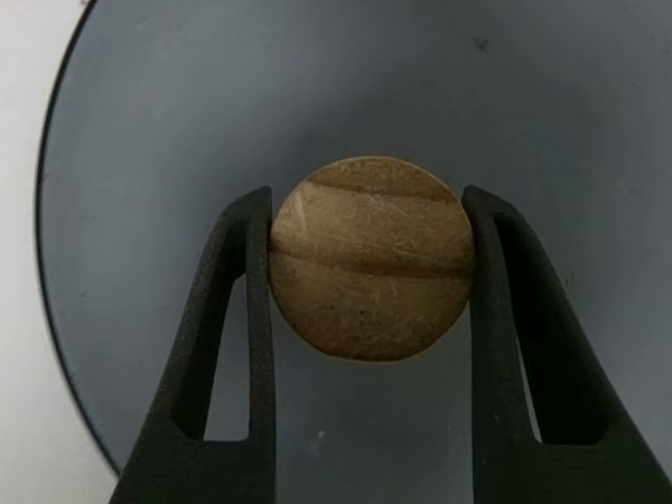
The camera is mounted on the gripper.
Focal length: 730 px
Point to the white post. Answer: no white post in this image
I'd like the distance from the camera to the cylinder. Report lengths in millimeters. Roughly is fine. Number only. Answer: 133
